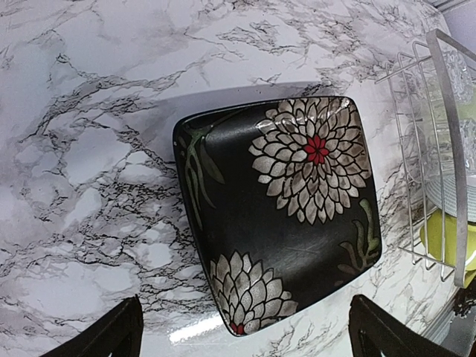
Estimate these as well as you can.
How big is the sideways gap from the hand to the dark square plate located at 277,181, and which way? Right 28mm.
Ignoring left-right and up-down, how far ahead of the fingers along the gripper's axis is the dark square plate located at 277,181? 136mm.
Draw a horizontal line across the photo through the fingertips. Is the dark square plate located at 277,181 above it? Yes.
